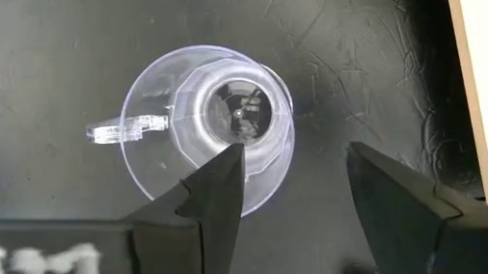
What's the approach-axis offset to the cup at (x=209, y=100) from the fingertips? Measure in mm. 36 mm.
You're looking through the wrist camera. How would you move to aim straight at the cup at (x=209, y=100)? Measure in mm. 36 mm to the left; 6 mm up.
